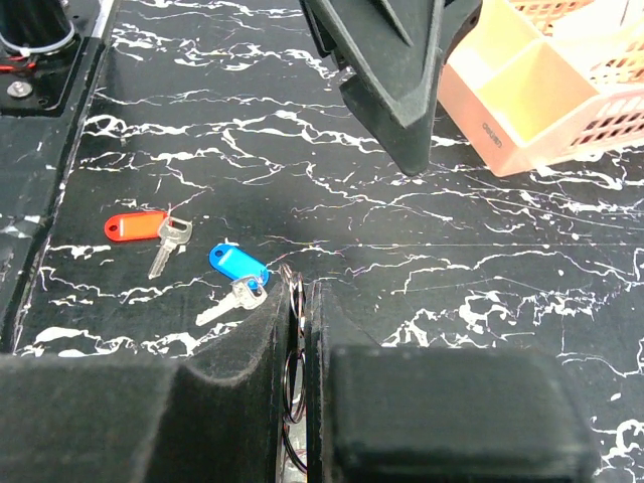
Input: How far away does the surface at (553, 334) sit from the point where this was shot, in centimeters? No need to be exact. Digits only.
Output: 31
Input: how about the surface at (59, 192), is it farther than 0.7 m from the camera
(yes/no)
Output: no
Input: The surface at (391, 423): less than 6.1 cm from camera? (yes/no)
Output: yes
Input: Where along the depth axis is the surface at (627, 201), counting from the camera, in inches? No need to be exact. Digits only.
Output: 16
